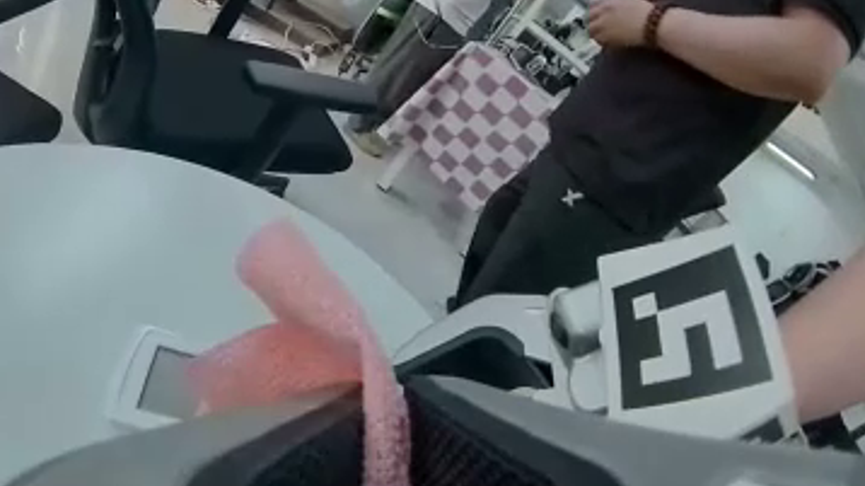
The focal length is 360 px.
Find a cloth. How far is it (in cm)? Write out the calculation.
Position in the image: (474, 124)
Endpoints: (430, 168), (523, 76)
Apparent span = √((523 − 430)² + (168 − 76)²) = 131 px
Physical span ≈ 52.3 cm
Distance = focal length × physical span / apparent span = 360 × 52.3 / 131 = 143.7 cm
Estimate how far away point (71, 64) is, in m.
1.18
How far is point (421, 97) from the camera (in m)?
1.42
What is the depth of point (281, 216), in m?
0.30
